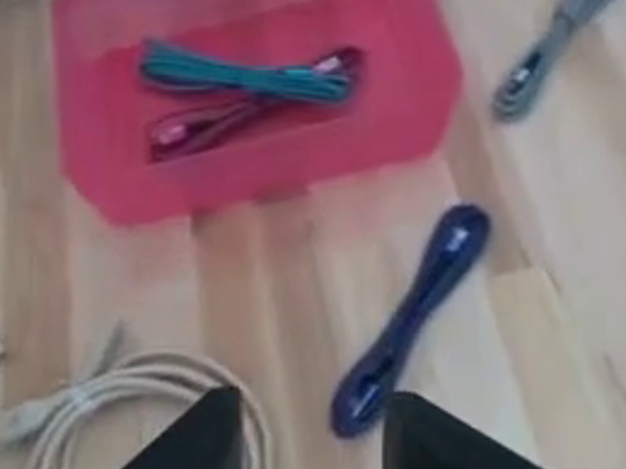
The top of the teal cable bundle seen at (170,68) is 2.6 cm above the work surface.
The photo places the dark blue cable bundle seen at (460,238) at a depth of 48.8 cm.
